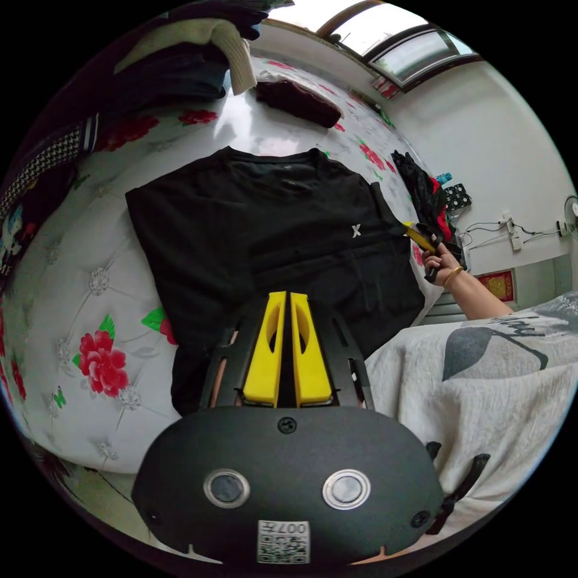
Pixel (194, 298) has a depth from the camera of 193 mm.
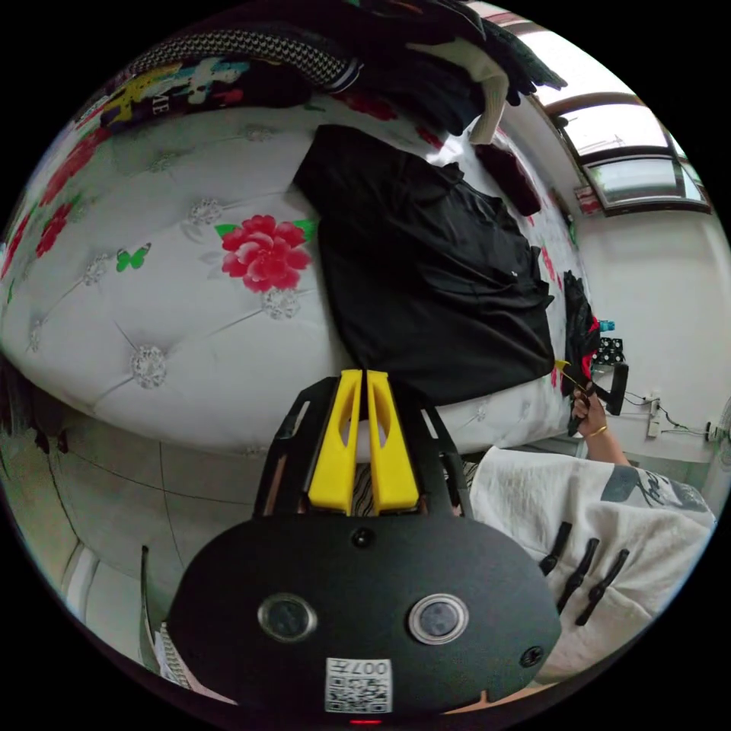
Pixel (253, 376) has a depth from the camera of 189 mm.
